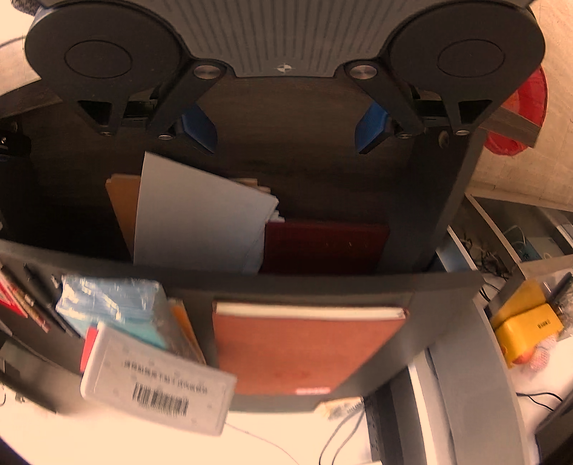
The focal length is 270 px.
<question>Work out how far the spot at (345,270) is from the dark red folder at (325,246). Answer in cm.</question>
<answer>My estimate is 5.3 cm.</answer>
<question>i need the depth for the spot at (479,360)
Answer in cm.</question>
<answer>32.7 cm.</answer>
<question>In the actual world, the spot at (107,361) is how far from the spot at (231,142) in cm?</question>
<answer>The distance is about 21.1 cm.</answer>
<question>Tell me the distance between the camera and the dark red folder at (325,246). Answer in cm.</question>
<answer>The depth is 29.9 cm.</answer>
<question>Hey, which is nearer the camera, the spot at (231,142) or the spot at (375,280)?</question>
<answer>The spot at (375,280) sits closer.</answer>
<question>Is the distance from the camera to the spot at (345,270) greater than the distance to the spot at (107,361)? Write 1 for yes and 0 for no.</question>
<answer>1</answer>
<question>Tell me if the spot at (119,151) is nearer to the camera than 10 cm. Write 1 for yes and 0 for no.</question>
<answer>0</answer>
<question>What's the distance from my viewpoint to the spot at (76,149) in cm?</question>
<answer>It's roughly 24.0 cm from the lens.</answer>
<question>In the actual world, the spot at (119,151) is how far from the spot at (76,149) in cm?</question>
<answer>~6.9 cm</answer>
